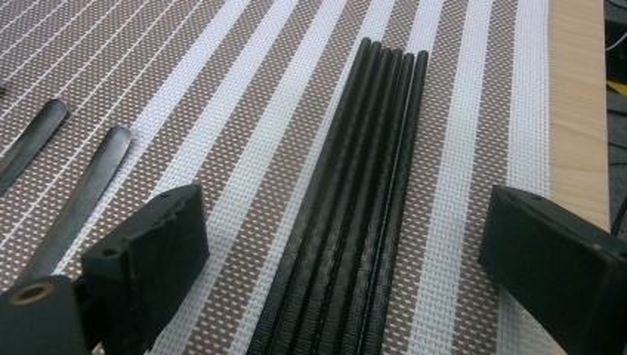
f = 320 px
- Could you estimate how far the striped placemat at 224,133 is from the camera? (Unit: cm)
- About 12.0 cm
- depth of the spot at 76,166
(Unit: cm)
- About 11.3 cm
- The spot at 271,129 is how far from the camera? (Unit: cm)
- About 12.1 cm
